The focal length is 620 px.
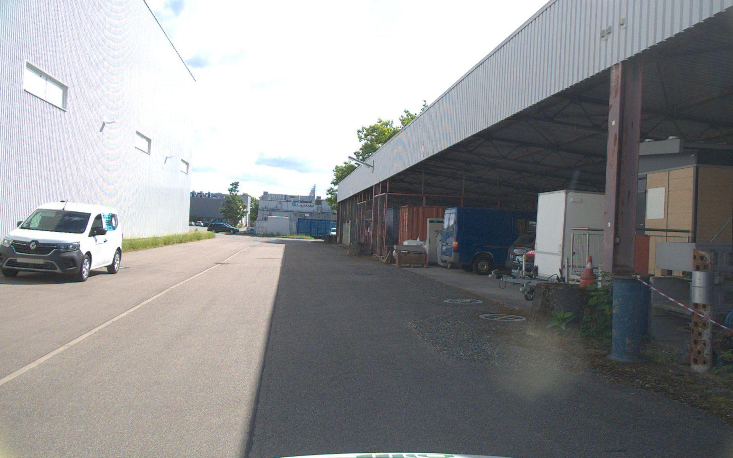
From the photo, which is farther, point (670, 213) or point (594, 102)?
point (594, 102)

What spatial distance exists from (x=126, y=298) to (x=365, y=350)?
22.9 ft

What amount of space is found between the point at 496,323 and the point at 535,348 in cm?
223

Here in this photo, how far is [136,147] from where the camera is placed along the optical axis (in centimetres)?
3810

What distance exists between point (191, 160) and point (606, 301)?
55102mm

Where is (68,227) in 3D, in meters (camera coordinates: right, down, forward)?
(-8.07, 0.06, 16.36)

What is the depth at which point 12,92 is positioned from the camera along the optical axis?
21.0 meters

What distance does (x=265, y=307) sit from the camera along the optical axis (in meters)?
11.7

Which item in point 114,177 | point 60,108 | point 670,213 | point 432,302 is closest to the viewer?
point 670,213

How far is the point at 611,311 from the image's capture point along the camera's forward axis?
854 cm

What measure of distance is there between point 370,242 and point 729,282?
1083 inches

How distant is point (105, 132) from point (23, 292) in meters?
21.2

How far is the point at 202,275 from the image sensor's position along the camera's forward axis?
19.3 metres

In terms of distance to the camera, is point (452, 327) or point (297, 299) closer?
point (452, 327)

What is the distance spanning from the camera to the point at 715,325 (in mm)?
6863

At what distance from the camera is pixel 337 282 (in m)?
17.1

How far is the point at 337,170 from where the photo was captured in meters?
71.7

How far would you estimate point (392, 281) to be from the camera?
18.2 meters

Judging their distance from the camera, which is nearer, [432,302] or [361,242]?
[432,302]

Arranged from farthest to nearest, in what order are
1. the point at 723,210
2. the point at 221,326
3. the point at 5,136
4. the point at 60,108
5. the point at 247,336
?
1. the point at 60,108
2. the point at 5,136
3. the point at 723,210
4. the point at 221,326
5. the point at 247,336

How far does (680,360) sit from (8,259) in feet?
44.3

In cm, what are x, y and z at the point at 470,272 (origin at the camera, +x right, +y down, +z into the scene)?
(363, 166, 2285)

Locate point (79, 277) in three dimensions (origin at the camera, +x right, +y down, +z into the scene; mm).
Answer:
(-6902, 1177, 14519)
